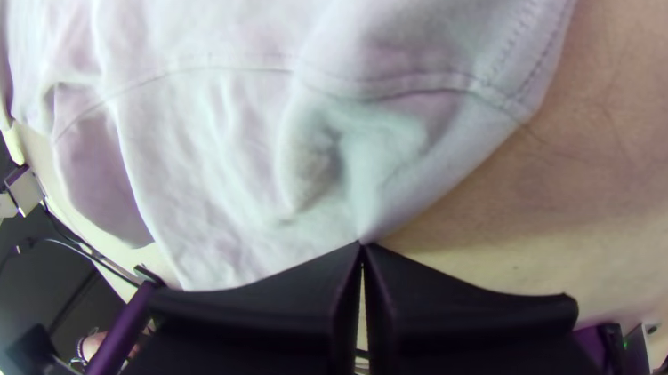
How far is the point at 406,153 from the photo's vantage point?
7.6 centimetres

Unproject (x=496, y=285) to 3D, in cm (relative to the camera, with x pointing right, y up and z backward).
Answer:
(6.5, -4.1, -10.7)

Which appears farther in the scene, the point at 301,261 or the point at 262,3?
the point at 301,261

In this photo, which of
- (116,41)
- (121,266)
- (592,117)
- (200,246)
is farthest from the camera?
(121,266)

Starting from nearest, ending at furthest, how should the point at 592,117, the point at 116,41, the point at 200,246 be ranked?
the point at 592,117, the point at 116,41, the point at 200,246

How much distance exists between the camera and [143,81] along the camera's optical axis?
9.6 centimetres

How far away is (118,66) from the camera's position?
3.72 inches

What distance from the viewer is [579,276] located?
0.298ft

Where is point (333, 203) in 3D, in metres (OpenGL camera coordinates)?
(0.000, -0.005, -0.098)

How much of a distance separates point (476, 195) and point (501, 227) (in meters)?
0.017

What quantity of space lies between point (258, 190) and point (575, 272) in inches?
5.00

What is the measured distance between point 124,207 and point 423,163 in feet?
0.511

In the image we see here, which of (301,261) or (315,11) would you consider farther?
(301,261)

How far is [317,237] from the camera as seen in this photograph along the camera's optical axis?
0.111 meters

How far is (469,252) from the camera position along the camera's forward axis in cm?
10.1

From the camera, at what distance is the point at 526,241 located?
0.089 m

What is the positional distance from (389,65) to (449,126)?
21 millimetres

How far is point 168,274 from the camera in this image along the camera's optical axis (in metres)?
0.215

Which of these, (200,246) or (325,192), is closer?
(325,192)

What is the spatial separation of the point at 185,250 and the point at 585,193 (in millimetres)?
178

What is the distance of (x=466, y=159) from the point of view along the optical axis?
0.073 meters

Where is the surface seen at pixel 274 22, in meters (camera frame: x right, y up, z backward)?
(-0.017, 0.043, -0.071)

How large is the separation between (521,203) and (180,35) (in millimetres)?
121
